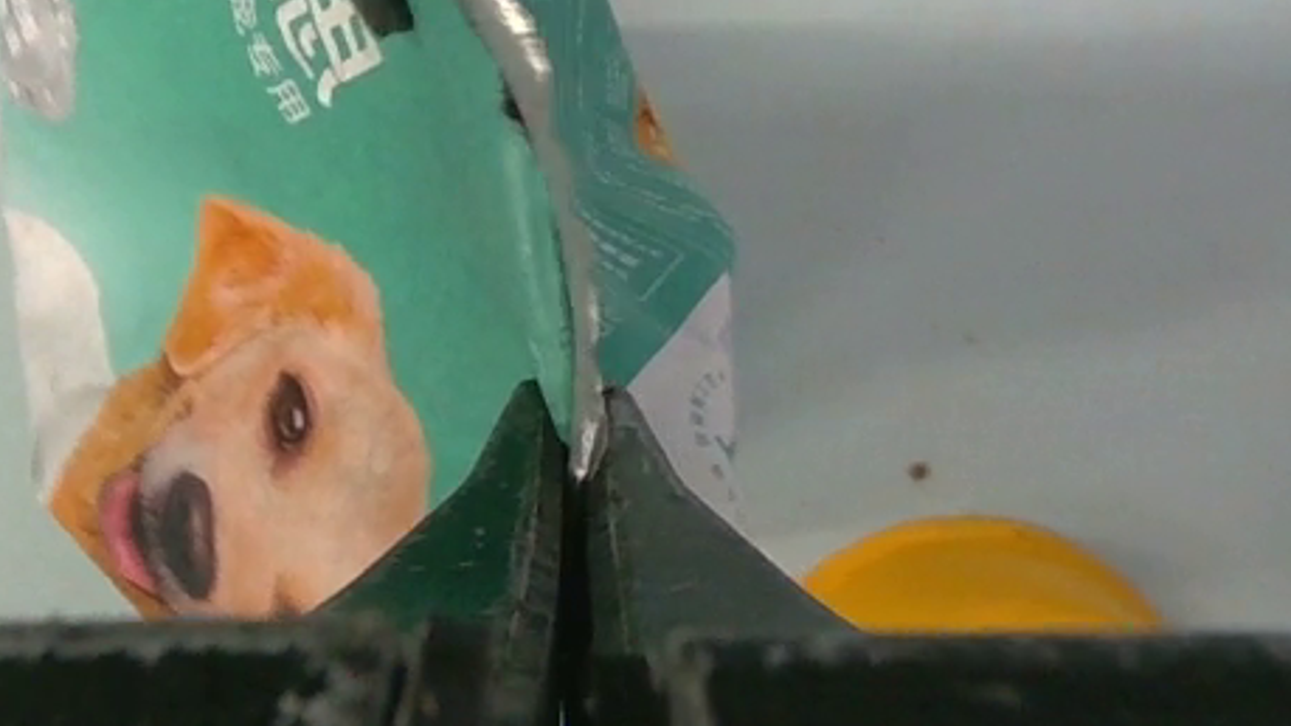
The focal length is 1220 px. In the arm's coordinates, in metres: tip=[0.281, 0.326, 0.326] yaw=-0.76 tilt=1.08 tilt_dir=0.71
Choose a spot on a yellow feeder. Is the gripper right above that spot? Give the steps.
Yellow feeder: at (963, 572)
Going straight down, the gripper lands at: (430, 468)
Error right in the picture ≈ 0.207 m
Error up in the picture ≈ -0.041 m
Picture right, in the arm's axes = (cos(yaw), sin(yaw)) = (cos(-0.76), sin(-0.76)) = (0.725, -0.689)
Picture up, in the arm's axes = (-sin(yaw), cos(yaw)) = (0.689, 0.725)
Move = error right × picture right + error up × picture up = 0.207 × (0.725, -0.689) + (-0.041) × (0.689, 0.725) = (0.122, -0.172) m
New position = tip + move = (0.281, 0.326) + (0.122, -0.172) = (0.403, 0.154) m
Distance to move = √(0.122² + (-0.172)²) = 0.211 m
Lined up (within 0.02 m)? 0.211 ≥ 0.02, so no
